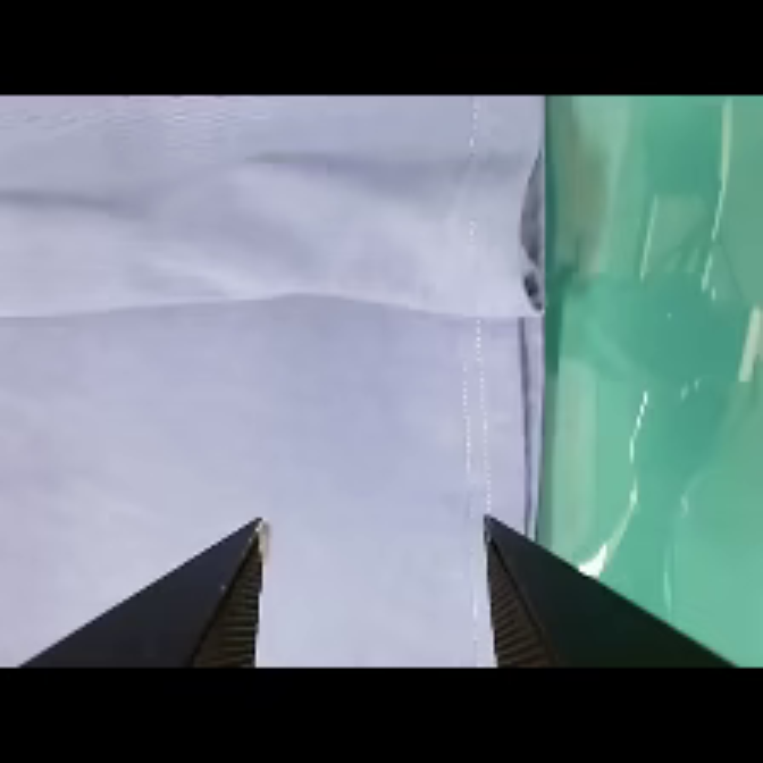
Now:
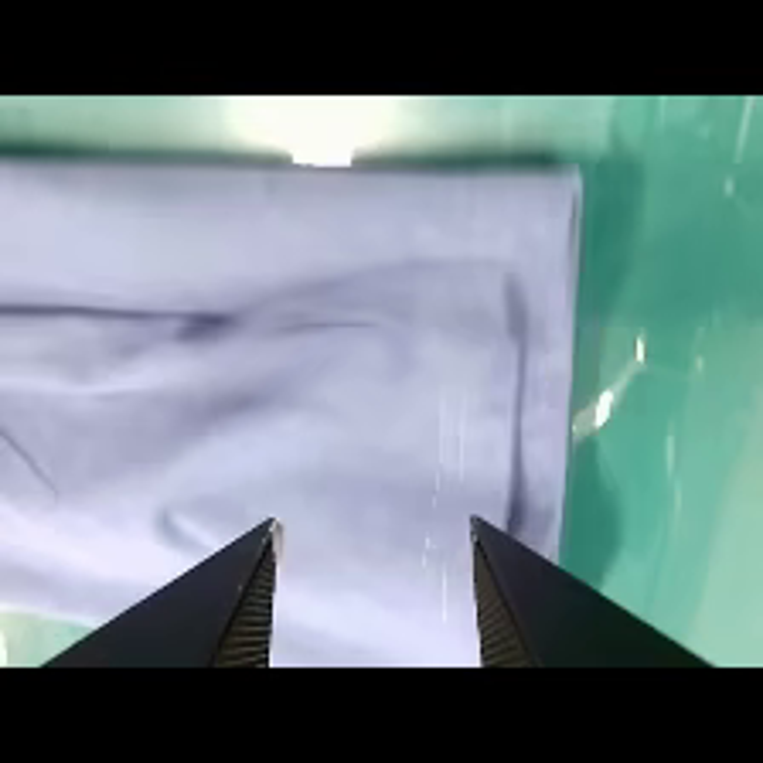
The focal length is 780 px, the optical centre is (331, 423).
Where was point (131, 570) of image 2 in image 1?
hidden
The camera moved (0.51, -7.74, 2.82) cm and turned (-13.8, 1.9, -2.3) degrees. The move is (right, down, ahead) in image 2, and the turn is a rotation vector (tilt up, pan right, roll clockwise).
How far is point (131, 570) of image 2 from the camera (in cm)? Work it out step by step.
Same point in image 1: hidden, so can't triangulate
Depth by eye ≈ 33.6 cm
